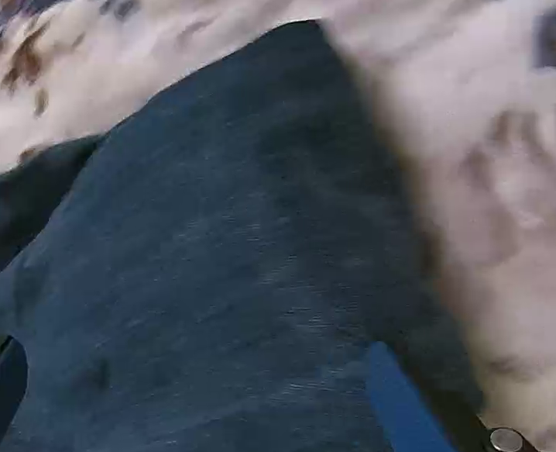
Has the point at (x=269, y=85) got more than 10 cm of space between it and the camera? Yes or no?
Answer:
yes
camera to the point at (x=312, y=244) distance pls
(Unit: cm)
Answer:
roughly 14.5 cm
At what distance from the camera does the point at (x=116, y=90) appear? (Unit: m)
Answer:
roughly 0.213 m
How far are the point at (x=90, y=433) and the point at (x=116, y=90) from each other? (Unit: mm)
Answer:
roughly 158 mm
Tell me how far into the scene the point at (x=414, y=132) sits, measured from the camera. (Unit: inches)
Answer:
roughly 6.7 in
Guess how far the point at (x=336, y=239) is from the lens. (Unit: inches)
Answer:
roughly 5.8 in
